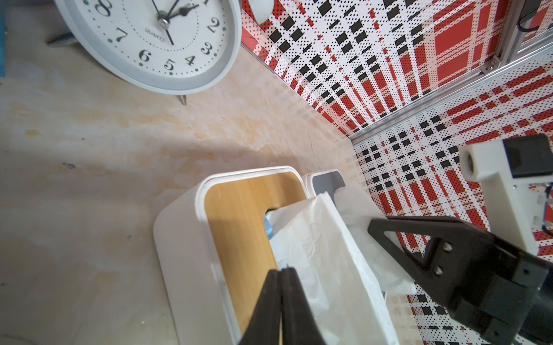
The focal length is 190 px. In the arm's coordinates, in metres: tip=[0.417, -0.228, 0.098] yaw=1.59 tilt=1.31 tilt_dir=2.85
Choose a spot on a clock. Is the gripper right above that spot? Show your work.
Clock: at (168, 44)
Going straight down, the gripper lands at: (242, 288)
Error right in the picture ≈ -0.093 m
Error up in the picture ≈ 0.139 m
Picture right, in the arm's axes = (cos(yaw), sin(yaw)) = (cos(1.59), sin(1.59)) = (-0.019, 1.000)
Picture up, in the arm's axes = (-sin(yaw), cos(yaw)) = (-1.000, -0.019)
Move = error right · picture right + error up · picture up = -0.093 · (-0.019, 1.000) + 0.139 · (-1.000, -0.019) = (-0.137, -0.096) m
New position = tip + move = (0.417, -0.228) + (-0.137, -0.096) = (0.280, -0.324) m
Length of the move = √((-0.137)² + (-0.096)²) = 0.167 m
Lined up (within 0.02 m)? 0.167 ≥ 0.02, so no
